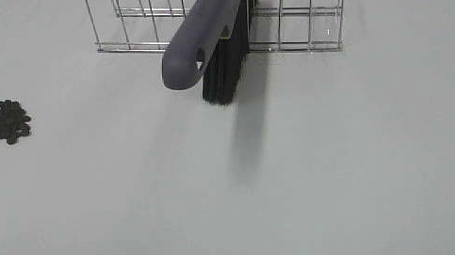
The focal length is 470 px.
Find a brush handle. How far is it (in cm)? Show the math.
Location: (208, 22)
Opposite edges: (183, 21), (216, 42)
Size in the image = sqrt((216 - 183)**2 + (42 - 21)**2) = 39 px
True size ~ 3.0 cm
Distance = focal length * true size / size in the image = 470 * 3.0 / 39 = 36.2 cm
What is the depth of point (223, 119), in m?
0.506
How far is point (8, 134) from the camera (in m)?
0.496
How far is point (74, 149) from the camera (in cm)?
48.2
